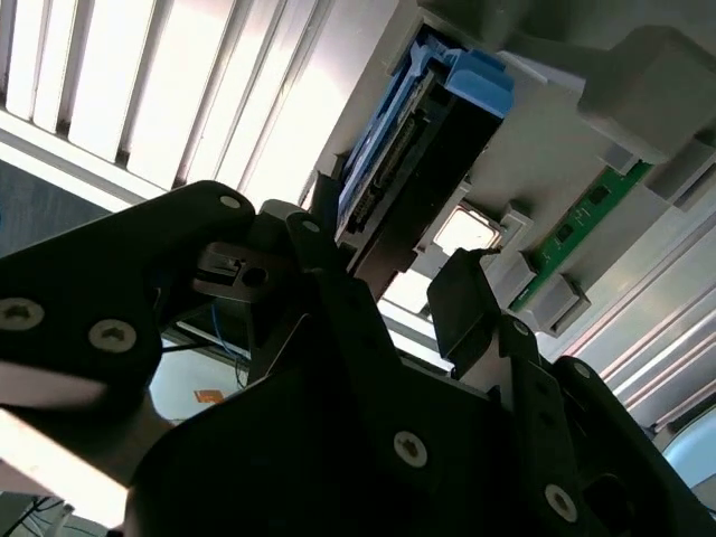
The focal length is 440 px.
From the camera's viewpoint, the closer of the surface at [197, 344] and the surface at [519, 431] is the surface at [519, 431].
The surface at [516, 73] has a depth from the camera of 24.1 cm.
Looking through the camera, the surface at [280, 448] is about 6.4 cm away.
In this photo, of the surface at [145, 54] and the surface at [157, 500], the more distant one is the surface at [145, 54].
